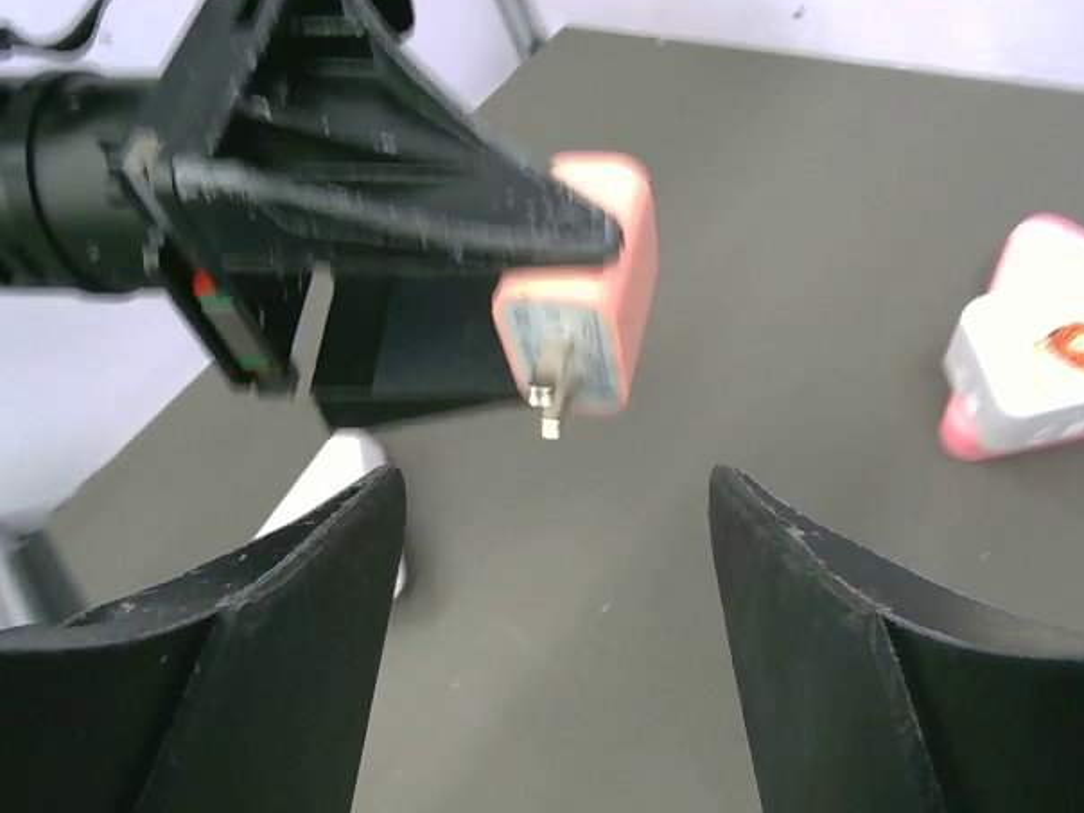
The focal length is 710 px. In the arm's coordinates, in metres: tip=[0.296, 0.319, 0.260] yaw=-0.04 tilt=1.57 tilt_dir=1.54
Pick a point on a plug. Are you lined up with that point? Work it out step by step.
Plug: at (578, 307)
Going straight down, the gripper lands at: (722, 747)
Offset right in the image ≈ 0.014 m (measured parallel to the ground, though from here the point appears left of the landing spot)
Offset up in the image ≈ 0.022 m
Image right, in the arm's axes = (cos(yaw), sin(yaw)) = (cos(-0.04), sin(-0.04)) = (0.999, -0.040)
Image up, in the arm's axes = (-sin(yaw), cos(yaw)) = (0.040, 0.999)
Move = offset right * image right + offset up * image up = 0.014 * (0.999, -0.040) + 0.022 * (0.040, 0.999) = (0.015, 0.021) m
Target = tip + move = (0.296, 0.319) + (0.015, 0.021) = (0.311, 0.340) m
Distance to move = sqrt(0.015^2 + 0.021^2) = 0.026 m
Lined up (within 0.02 m)? 0.026 >= 0.02, so no
